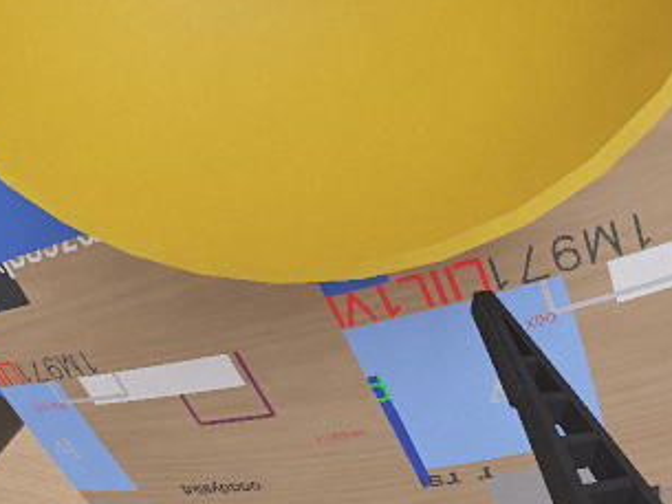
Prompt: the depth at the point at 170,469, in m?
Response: 0.260 m

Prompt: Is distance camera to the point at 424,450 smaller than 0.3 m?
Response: yes

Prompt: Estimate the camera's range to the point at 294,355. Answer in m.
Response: 0.210 m

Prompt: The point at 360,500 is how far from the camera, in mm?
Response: 242 mm

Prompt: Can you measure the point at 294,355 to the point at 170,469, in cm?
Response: 9.3 cm

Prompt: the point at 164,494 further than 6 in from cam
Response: yes

